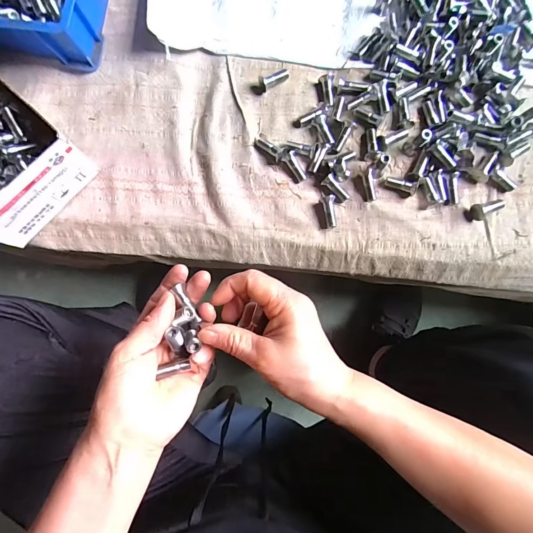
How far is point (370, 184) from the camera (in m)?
0.389
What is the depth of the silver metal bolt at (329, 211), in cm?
39.3
